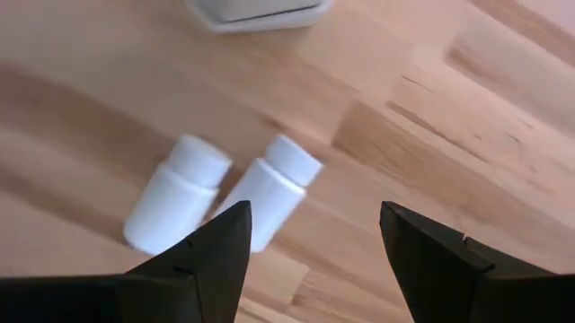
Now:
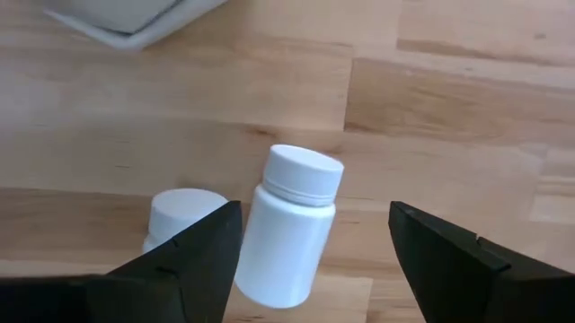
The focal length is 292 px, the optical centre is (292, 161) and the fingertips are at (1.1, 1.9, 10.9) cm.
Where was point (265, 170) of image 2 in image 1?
[268, 148]
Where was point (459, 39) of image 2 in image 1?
[427, 117]
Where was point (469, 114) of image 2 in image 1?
[418, 169]
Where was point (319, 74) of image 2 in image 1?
[329, 100]
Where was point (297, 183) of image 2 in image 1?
[290, 163]
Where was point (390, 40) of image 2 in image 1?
[383, 99]
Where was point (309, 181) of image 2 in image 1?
[298, 165]
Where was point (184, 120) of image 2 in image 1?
[222, 92]
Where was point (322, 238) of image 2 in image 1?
[290, 208]
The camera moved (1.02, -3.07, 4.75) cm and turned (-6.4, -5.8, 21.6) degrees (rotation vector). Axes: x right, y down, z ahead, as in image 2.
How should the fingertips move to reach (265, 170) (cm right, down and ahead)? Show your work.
In image 1: (268, 148)
Lens distortion: small
With the camera's turn undone = (268, 148) rotated by (6.4, 5.8, -21.6) degrees = (288, 120)
Disparity in y = 120 - 170 = -50 px
Pixels from centre = 120 - 161 = -41 px
Depth = (focal length * move down - pixels from centre * move ahead) / disparity = (292 * (-3.07) - (-41) * 4.75) / (-50) = (-896.44 - (-194.75)) / (-50) = -701.69 / (-50) = 14.0 cm
Right of the camera = (x - centre x) * depth / focal length = (265 - 292) * 14.0 / 292 = -1.3 cm
Down from the camera = (y - centre y) * depth / focal length = (170 - 161) * 14.0 / 292 = 0.4 cm
From the fingertips = (right, down, depth) - fingertips = (-1.3, 0.4, 14.0) - (1.1, 1.9, 10.9) = (-2.4, -1.5, 3.1) cm
Between the fingers? no
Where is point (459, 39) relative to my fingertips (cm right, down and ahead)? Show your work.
In image 1: (427, 117)
Lens distortion: small, but the point shifts too little to triangulate reliably
Depth by eye: about 14.6 cm
Right of the camera: about 8.5 cm
Down from the camera: about -6.2 cm
From the fingertips = (right, down, depth) - fingertips = (8.5, -6.2, 14.6) - (1.1, 1.9, 10.9) = (7.4, -8.1, 3.7) cm
Between the fingers? no
